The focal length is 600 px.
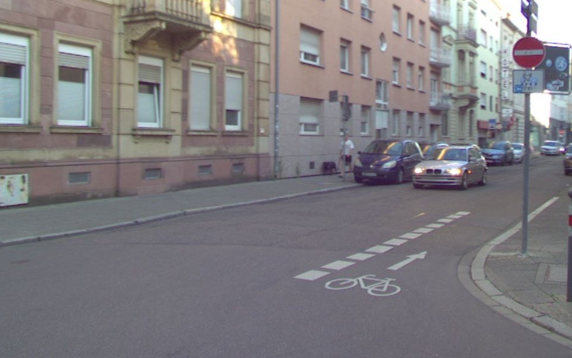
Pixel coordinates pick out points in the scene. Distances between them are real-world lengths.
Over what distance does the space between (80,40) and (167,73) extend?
2.80m

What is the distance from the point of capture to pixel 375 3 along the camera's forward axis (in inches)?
1121

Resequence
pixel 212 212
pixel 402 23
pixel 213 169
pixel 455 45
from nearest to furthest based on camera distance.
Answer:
pixel 212 212 < pixel 213 169 < pixel 402 23 < pixel 455 45

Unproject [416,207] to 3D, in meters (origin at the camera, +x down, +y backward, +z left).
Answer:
(0.67, -14.14, -3.11)

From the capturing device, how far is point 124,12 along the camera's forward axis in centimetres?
1453

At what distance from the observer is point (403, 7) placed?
105 ft

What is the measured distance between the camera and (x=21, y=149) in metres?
12.6

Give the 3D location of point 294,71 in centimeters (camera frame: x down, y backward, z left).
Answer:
(-389, -2186, -33)

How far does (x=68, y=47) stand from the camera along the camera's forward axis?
13554 mm

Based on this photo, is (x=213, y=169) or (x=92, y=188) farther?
(x=213, y=169)

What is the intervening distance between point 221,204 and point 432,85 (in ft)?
86.4

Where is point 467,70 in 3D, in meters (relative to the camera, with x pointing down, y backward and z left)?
(-7.52, -41.49, -13.04)

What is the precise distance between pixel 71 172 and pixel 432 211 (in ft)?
26.7

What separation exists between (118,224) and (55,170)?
8.75ft

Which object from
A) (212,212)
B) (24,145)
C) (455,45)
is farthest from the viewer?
(455,45)

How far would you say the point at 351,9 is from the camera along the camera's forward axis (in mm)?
26113

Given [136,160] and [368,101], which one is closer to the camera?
[136,160]

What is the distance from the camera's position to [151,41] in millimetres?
15425

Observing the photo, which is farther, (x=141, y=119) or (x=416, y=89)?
(x=416, y=89)

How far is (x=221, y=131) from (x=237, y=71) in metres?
2.02

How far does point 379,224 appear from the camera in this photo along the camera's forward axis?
11384 mm

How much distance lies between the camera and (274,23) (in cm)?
2059

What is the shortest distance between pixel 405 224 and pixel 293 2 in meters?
12.7
